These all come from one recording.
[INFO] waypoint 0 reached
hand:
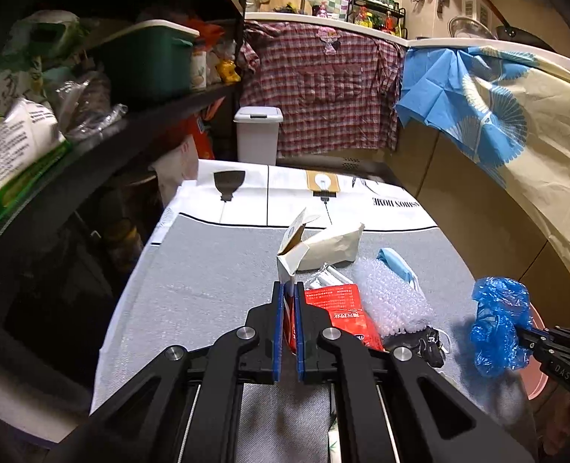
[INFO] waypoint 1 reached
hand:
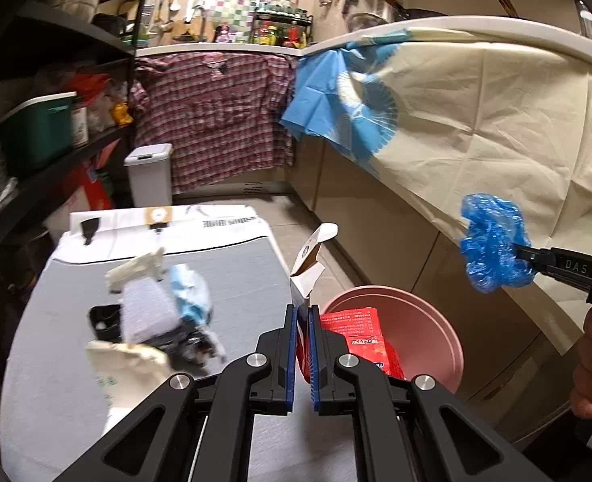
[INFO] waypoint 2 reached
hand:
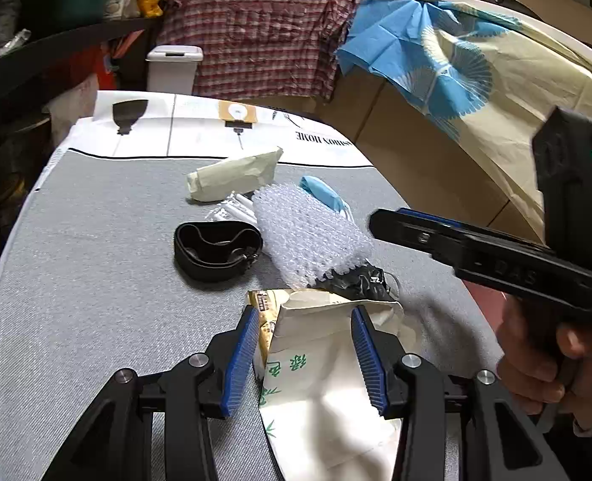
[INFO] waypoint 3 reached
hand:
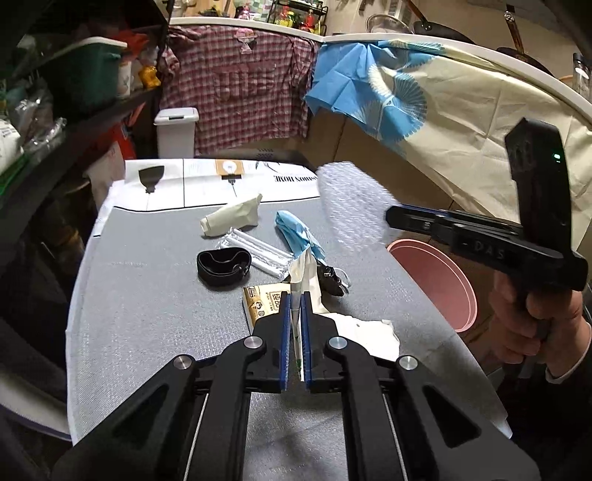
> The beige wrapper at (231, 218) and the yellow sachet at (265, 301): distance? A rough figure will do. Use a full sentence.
A straight line from the beige wrapper at (231, 218) to the yellow sachet at (265, 301) would be 14 centimetres long.
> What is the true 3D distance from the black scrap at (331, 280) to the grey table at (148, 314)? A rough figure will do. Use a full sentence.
The black scrap at (331, 280) and the grey table at (148, 314) sit about 21 centimetres from each other.
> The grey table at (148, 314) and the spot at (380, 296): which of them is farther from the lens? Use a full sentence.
Of the pair the grey table at (148, 314) and the spot at (380, 296), the one farther out is the spot at (380, 296).
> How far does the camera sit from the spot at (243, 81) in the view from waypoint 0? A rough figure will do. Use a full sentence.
The spot at (243, 81) in the view from waypoint 0 has a depth from the camera of 89 centimetres.
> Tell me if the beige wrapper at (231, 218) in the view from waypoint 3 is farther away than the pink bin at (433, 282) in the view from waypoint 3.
No.
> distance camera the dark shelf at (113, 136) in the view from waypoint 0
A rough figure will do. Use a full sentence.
The dark shelf at (113, 136) in the view from waypoint 0 sits 18 centimetres from the camera.
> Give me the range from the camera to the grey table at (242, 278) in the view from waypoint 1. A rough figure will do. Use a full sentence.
The distance from the camera to the grey table at (242, 278) in the view from waypoint 1 comes out to 35 centimetres.
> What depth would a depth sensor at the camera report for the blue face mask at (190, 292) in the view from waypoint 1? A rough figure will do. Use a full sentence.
The estimated depth of the blue face mask at (190, 292) in the view from waypoint 1 from the camera is 28 centimetres.
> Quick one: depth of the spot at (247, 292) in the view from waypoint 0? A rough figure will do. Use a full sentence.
The camera depth at the spot at (247, 292) in the view from waypoint 0 is 23 centimetres.
